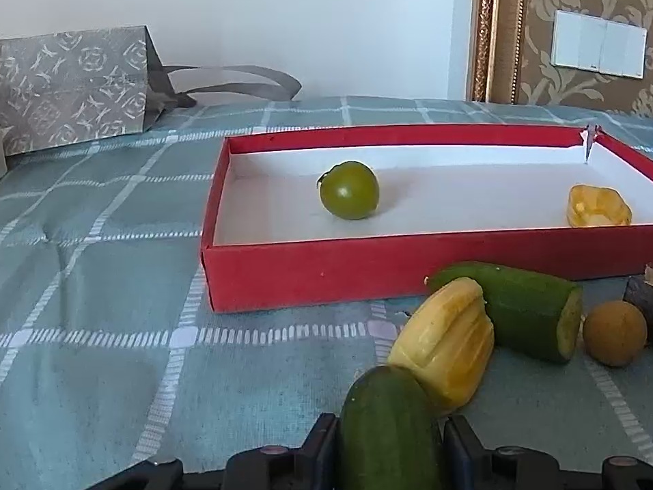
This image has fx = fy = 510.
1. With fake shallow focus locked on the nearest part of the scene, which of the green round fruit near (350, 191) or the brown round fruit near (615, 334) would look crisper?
the brown round fruit
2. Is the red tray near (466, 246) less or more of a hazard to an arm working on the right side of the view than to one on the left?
more
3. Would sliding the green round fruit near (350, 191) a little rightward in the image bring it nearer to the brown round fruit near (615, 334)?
yes
